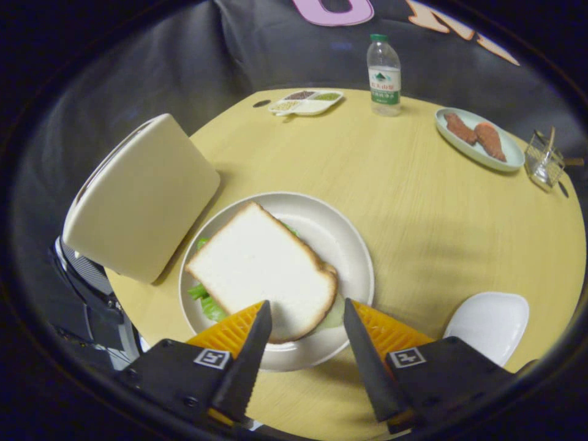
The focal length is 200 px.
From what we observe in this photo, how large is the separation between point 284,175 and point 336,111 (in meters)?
0.24

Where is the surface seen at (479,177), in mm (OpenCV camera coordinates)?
(293, -86, 210)

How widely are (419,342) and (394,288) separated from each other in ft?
0.35

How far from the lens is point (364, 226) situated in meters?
0.21

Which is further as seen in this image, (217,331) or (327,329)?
(327,329)

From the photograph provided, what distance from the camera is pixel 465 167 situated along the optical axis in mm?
226

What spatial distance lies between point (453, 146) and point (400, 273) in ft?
0.97

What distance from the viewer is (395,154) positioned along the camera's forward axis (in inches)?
10.51

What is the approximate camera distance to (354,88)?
1.649 feet

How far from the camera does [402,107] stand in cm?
34.9

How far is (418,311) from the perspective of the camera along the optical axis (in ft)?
0.49

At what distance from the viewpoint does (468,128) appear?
0.24 m

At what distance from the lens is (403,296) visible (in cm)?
16.3

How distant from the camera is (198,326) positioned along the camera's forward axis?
17.9 centimetres

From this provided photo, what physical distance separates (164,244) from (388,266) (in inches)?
11.41

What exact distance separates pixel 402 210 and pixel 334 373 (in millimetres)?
222

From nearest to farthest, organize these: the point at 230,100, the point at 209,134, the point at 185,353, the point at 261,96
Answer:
the point at 185,353 → the point at 209,134 → the point at 261,96 → the point at 230,100

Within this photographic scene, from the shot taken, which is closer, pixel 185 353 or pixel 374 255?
pixel 185 353

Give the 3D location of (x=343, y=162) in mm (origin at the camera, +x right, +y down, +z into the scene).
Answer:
(70, -98, 278)

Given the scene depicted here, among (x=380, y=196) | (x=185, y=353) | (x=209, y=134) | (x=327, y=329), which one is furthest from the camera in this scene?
(x=209, y=134)

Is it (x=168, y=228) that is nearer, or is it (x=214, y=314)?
(x=214, y=314)

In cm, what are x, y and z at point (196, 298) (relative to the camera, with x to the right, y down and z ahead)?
(-11.1, 9.7, 19.1)

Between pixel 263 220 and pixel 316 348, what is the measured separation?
0.475 feet
